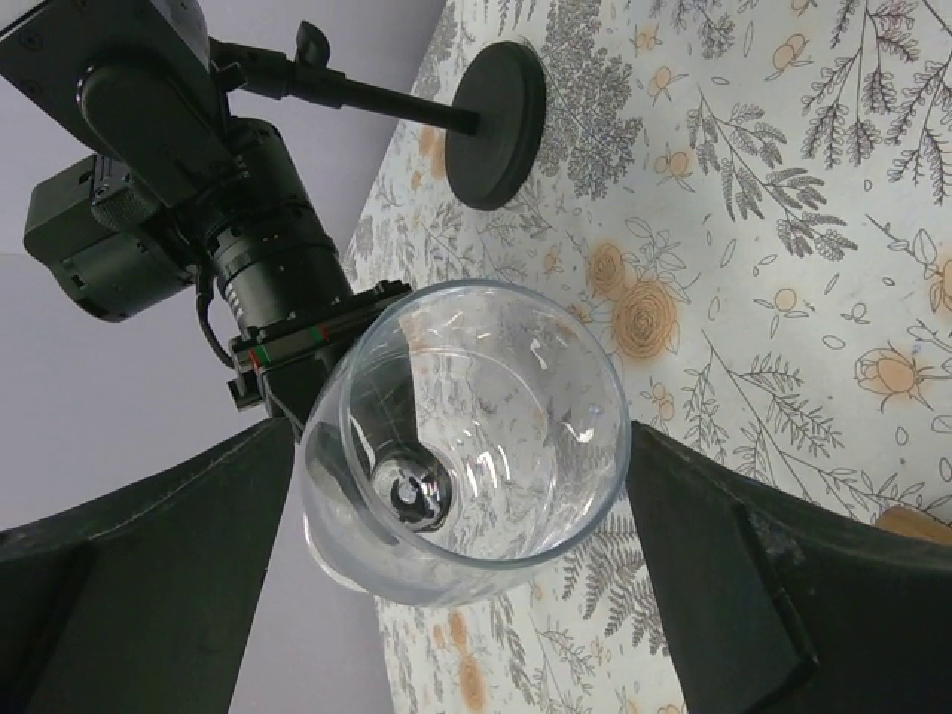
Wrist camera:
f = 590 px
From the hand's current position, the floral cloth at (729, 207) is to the right.
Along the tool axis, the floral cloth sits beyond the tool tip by 5.3 in.
